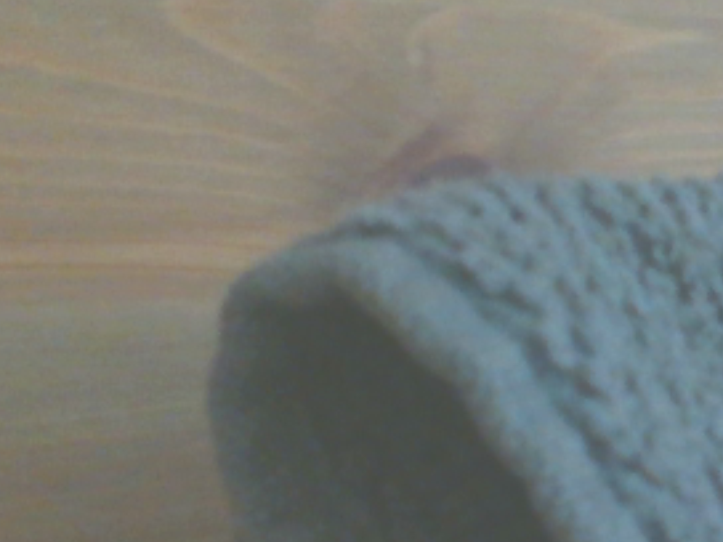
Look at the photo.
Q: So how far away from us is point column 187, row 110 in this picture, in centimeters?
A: 24.1 cm
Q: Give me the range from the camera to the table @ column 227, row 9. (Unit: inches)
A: 9.8 in
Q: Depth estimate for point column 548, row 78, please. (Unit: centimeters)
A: 27.2 cm
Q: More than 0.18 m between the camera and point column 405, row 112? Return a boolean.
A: true
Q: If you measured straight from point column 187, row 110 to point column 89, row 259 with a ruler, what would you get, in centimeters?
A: 2.8 cm
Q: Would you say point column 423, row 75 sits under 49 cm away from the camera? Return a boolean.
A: true
